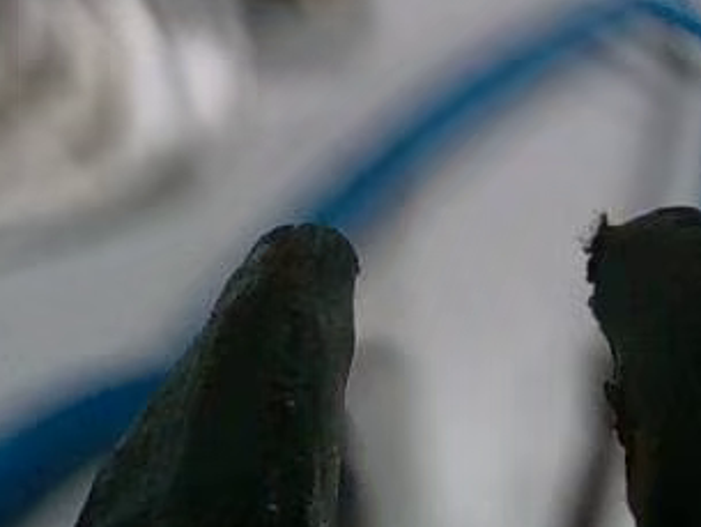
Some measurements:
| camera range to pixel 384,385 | 145 mm |
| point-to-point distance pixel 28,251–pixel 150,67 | 35 mm |
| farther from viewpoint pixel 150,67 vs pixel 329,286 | pixel 150,67 |
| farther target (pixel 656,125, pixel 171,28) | pixel 656,125 |
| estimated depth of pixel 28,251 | 138 mm |
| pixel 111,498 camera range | 70 mm |
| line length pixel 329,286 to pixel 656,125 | 127 mm |
